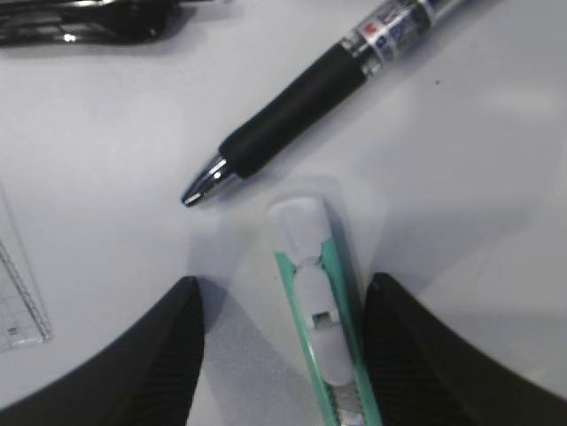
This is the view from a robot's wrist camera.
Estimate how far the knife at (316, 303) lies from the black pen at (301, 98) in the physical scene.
They're about 0.051 m apart.

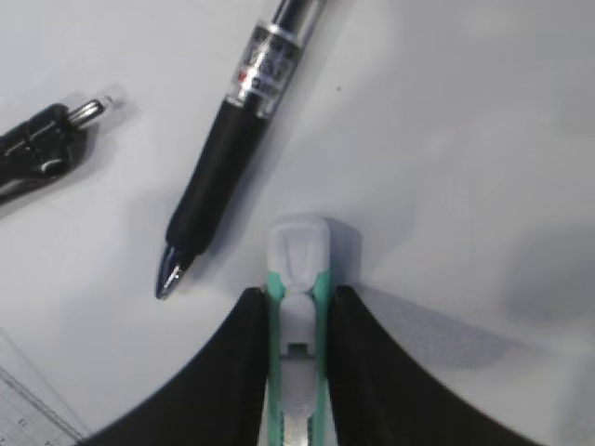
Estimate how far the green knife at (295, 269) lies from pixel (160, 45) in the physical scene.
They're about 0.064 m apart.

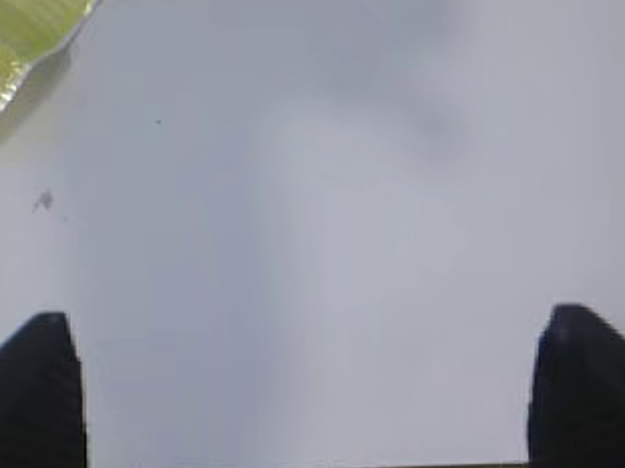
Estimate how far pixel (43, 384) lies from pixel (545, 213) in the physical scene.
They're about 0.263 m apart.

